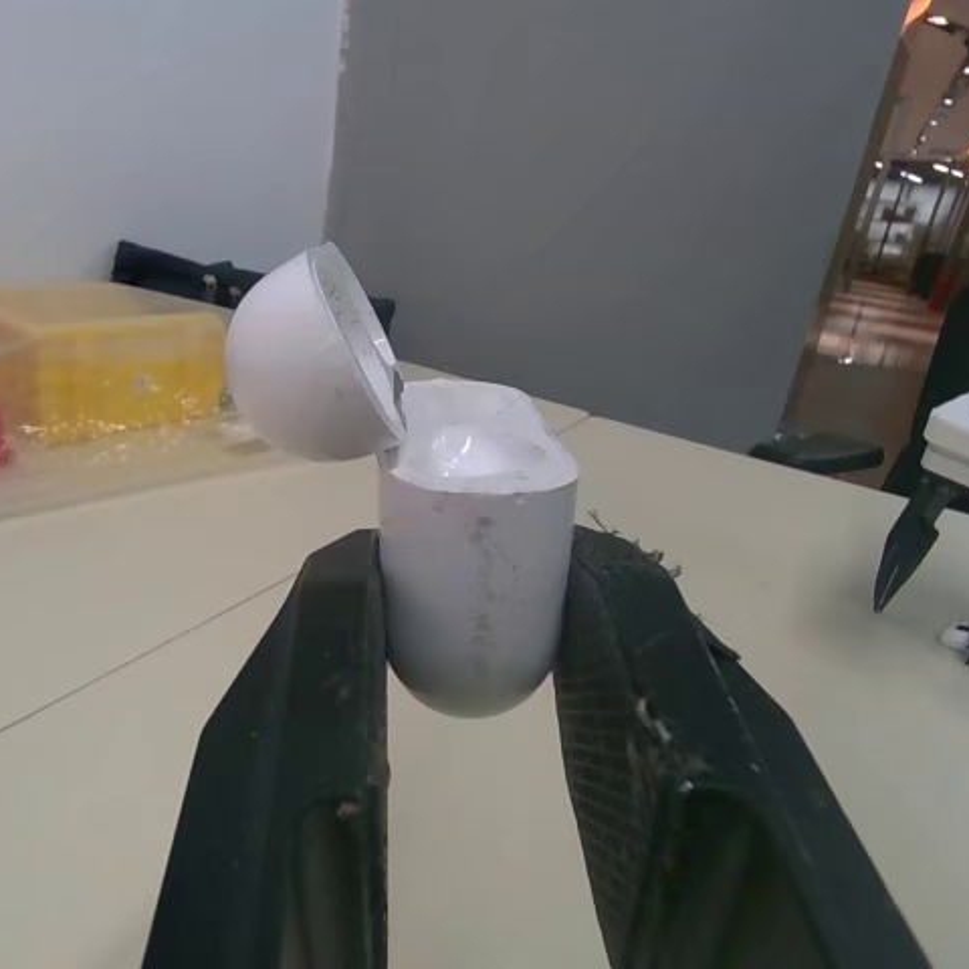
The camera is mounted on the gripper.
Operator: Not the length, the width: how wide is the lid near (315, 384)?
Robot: 1.8 cm
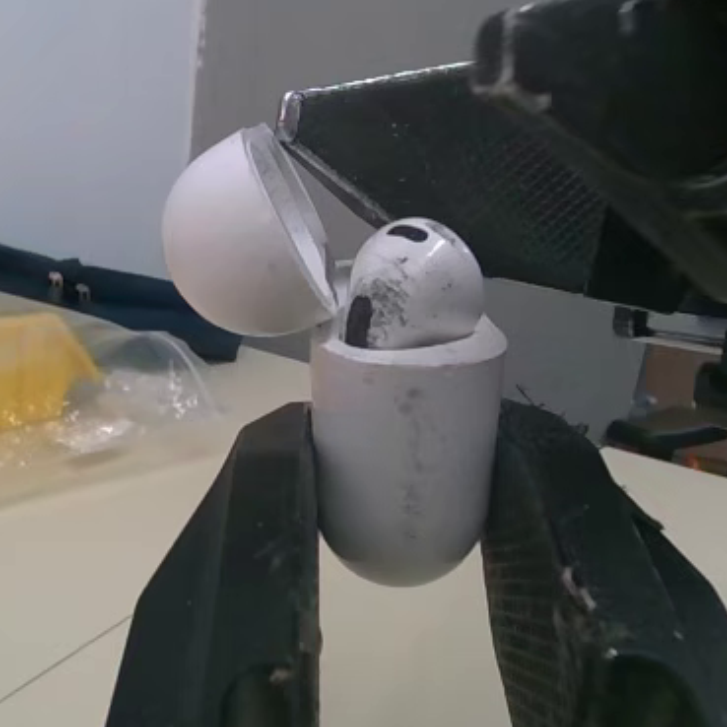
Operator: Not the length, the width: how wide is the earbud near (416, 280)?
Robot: 1.3 cm
